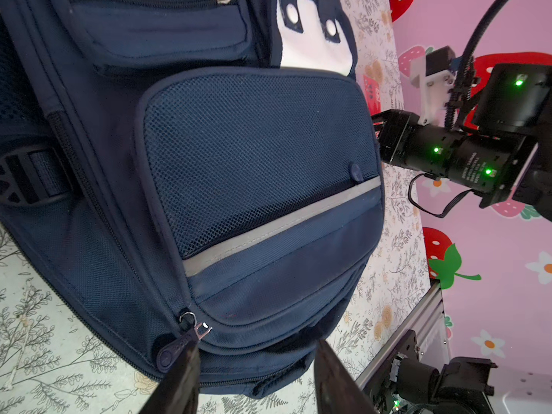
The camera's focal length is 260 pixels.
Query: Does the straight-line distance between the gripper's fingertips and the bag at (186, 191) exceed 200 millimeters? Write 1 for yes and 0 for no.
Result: 0
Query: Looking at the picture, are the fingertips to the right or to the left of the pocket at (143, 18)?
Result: Right
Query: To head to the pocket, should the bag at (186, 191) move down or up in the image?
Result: Up
